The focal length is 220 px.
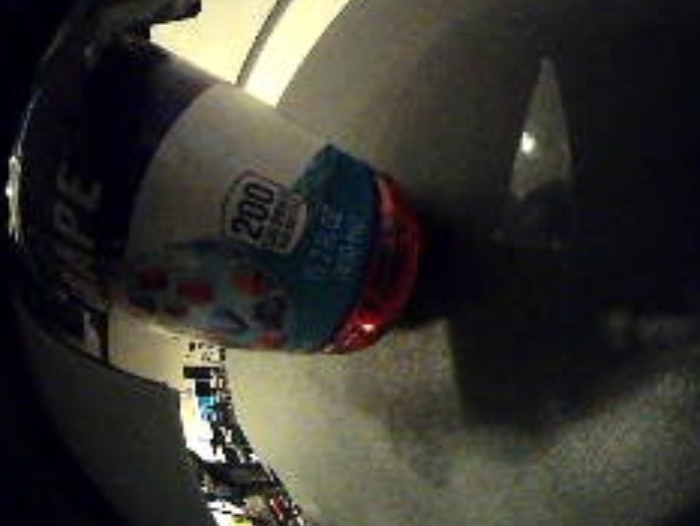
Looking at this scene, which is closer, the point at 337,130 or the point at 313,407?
the point at 313,407

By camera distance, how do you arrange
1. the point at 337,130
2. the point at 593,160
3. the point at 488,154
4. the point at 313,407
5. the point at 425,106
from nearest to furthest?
1. the point at 593,160
2. the point at 488,154
3. the point at 425,106
4. the point at 313,407
5. the point at 337,130

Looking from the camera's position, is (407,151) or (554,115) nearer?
(554,115)

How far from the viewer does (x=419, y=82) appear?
91 millimetres

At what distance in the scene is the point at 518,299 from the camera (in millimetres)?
50

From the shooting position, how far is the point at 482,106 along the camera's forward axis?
6.0 cm

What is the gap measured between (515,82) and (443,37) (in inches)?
2.66

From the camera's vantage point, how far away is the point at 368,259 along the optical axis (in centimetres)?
6.9

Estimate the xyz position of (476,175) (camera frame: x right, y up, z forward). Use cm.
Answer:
(4.0, 2.8, 6.2)

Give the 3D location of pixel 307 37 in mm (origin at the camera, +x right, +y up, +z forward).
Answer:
(-159, 579, 438)

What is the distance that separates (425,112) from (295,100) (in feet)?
1.255

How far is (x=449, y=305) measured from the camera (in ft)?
0.227

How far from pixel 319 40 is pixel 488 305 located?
25.93 inches

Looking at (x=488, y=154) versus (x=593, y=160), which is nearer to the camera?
(x=593, y=160)

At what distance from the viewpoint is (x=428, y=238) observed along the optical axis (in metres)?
0.079

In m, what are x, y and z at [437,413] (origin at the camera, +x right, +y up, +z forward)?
(0.026, -0.052, 0.066)

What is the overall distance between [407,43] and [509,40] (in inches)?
3.33

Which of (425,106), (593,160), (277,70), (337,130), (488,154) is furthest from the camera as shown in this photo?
(277,70)

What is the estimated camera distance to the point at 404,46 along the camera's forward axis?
0.107m

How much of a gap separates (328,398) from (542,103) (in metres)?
0.168

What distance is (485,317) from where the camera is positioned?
0.058 meters

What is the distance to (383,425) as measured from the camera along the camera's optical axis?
88mm

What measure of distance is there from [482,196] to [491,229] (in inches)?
0.45
